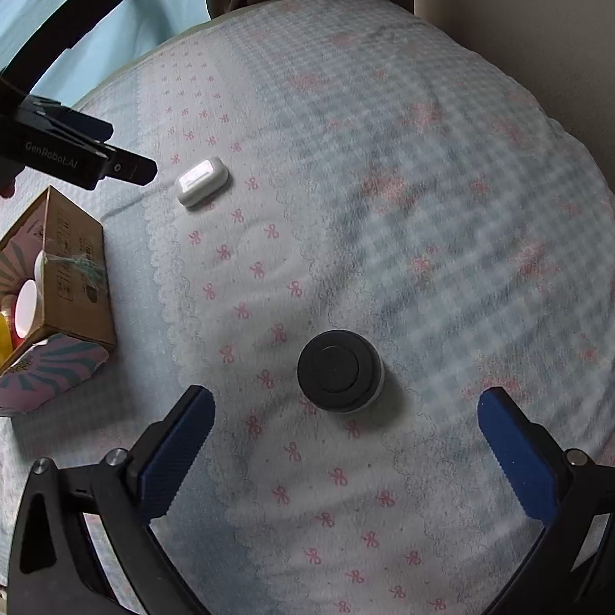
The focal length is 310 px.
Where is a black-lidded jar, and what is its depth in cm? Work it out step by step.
Position in the image: (342, 371)
Edge pixels: (321, 334), (358, 409)
Size in pixels = sqrt((358 - 321)**2 + (409 - 334)**2) = 84 px
Actual size ~ 5.3 cm
Depth = focal length * actual size / size in pixels = 310 * 5.3 / 84 = 19.6 cm
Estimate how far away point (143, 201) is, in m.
0.295
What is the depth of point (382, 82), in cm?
30.8
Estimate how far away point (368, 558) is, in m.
0.181
